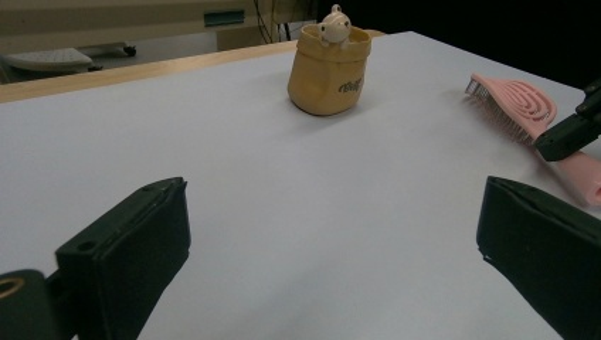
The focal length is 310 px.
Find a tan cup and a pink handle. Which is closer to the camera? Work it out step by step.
Tan cup: pixel (328, 67), depth ≈ 30.0 cm
Pink handle: pixel (581, 166), depth ≈ 26.7 cm
Depths: 26.7 < 30.0
Closer to the camera: pink handle
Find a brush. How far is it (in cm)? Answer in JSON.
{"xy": [520, 108], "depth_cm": 32.6}
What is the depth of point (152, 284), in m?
0.072
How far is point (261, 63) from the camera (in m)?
0.437
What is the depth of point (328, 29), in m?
0.272
